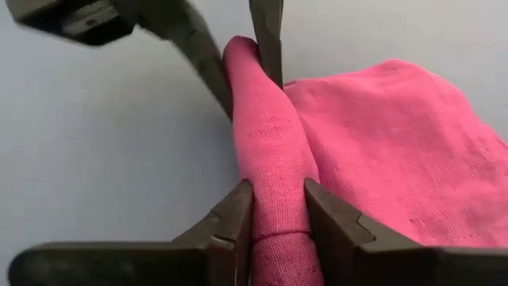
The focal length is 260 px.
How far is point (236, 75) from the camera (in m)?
0.125
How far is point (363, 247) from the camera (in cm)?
5.7
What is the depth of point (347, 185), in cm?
11.8
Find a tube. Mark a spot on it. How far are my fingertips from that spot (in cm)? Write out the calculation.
Where the fingertips would meet: pixel (280, 187), depth ≈ 10.9 cm
Tube: pixel (266, 135), depth ≈ 10.0 cm
Forward = object depth − fingertip depth = 10.0 − 10.9 = -0.9 cm
Right of the fingertips ≈ -0.6 cm
Down from the fingertips ≈ -2.2 cm
Distance = √(forward² + right² + down²) = √((-0.9)² + (-0.6)² + (-2.2)²) = 2.5 cm
